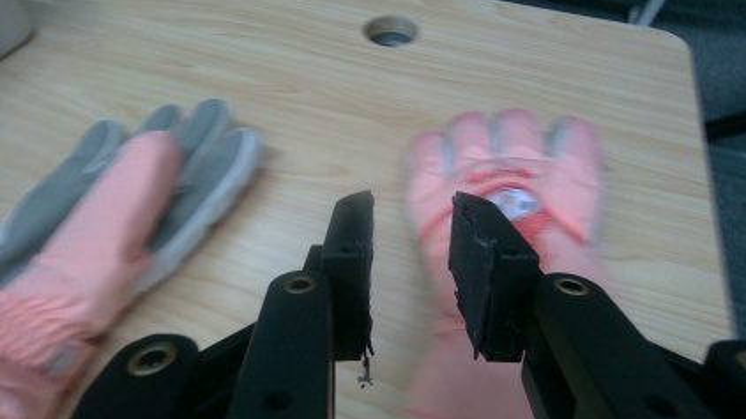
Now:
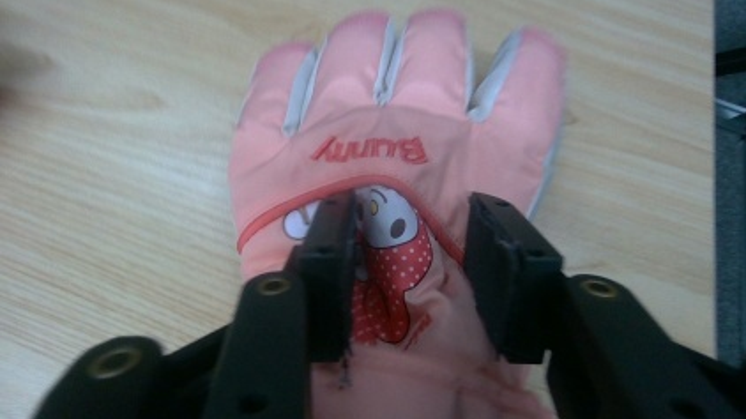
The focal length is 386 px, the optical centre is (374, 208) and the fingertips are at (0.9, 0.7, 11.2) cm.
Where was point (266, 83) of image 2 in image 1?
[422, 153]
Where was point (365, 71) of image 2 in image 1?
[480, 142]
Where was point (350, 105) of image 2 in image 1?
[478, 159]
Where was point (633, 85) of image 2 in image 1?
[645, 145]
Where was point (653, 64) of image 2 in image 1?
[657, 130]
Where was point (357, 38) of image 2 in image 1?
[469, 126]
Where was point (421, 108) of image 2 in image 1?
[519, 157]
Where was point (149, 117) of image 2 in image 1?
[340, 179]
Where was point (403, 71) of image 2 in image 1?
[503, 141]
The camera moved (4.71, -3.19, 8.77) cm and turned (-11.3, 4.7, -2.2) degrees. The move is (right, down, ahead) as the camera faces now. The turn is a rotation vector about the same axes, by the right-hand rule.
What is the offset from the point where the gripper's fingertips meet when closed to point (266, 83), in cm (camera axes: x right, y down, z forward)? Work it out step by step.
In image 1: (422, 153)
Lens distortion: small
With the camera's turn undone = (422, 153) rotated by (11.3, -4.7, 2.2) degrees = (395, 74)
Parallax in x = 395 − 266 = 129 px
Pixels from centre = 395 − 374 = 21 px
Depth = (focal length × move right − pixels from centre × move ahead) ÷ parallax = (386 × 4.71 − 21 × 8.77) ÷ 129 = (1818.06 − 184.17) ÷ 129 = 1633.89 ÷ 129 = 12.7 cm
Right of the camera = (x − centre x) × depth ÷ focal length = (266 − 374) × 12.7 ÷ 386 = -3.6 cm
Down from the camera = (y − centre y) × depth ÷ focal length = (83 − 208) × 12.7 ÷ 386 = -4.1 cm
Offset = (right, down, depth) − fingertips = (-3.6, -4.1, 12.7) − (0.9, 0.7, 11.2) = (-4.5, -4.8, 1.5) cm
Between the fingers? no
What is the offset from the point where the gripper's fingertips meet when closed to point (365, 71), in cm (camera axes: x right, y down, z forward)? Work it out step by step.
In image 1: (480, 142)
Lens distortion: small
With the camera's turn undone = (480, 142) rotated by (11.3, -4.7, 2.2) degrees = (455, 66)
Parallax in x = 455 − 365 = 90 px
Pixels from centre = 455 − 374 = 81 px
Depth = (focal length × move right − pixels from centre × move ahead) ÷ parallax = (386 × 4.71 − 81 × 8.77) ÷ 90 = (1818.06 − 710.37) ÷ 90 = 1107.69 ÷ 90 = 12.3 cm
Right of the camera = (x − centre x) × depth ÷ focal length = (365 − 374) × 12.3 ÷ 386 = -0.3 cm
Down from the camera = (y − centre y) × depth ÷ focal length = (71 − 208) × 12.3 ÷ 386 = -4.4 cm
Offset = (right, down, depth) − fingertips = (-0.3, -4.4, 12.3) − (0.9, 0.7, 11.2) = (-1.2, -5.1, 1.1) cm
Between the fingers? no
